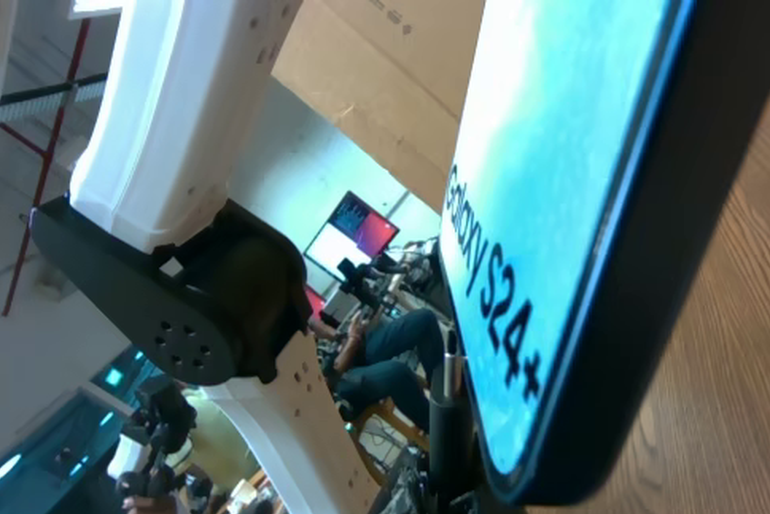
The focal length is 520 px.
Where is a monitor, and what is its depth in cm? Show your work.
Location: (357, 233)
Endpoints: (327, 272), (373, 210)
Span in the image = √((373 - 327)² + (272 - 210)²) = 77 px
Actual span ≈ 42.1 cm
Distance from the camera = focal length × actual span / span in the image = 520 × 42.1 / 77 = 284.3 cm
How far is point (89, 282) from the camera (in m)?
0.28
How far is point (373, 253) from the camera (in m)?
2.81
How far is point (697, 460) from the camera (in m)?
0.40
